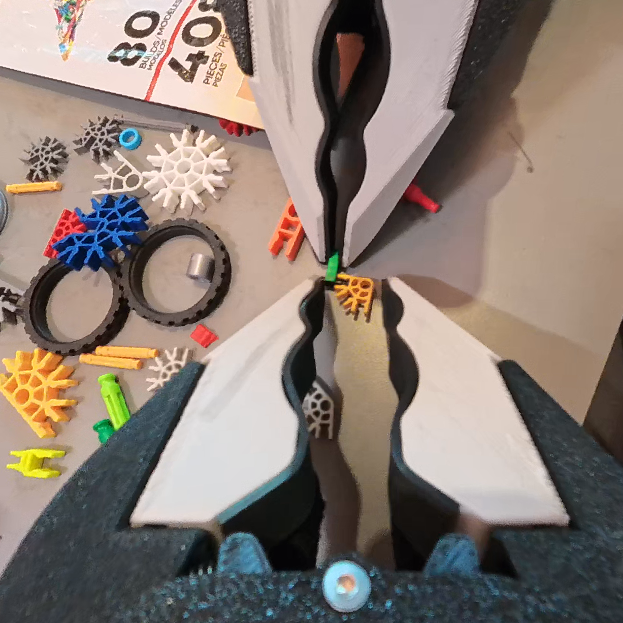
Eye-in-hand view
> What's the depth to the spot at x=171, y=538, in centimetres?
Looks like 6cm.
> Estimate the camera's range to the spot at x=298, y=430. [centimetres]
Roughly 8cm.
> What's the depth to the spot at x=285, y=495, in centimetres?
It's roughly 7cm from the lens.
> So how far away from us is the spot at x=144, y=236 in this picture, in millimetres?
Estimated at 178mm.
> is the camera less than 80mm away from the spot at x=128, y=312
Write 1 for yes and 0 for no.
0
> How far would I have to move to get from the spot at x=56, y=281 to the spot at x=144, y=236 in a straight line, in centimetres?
Straight line: 5cm.
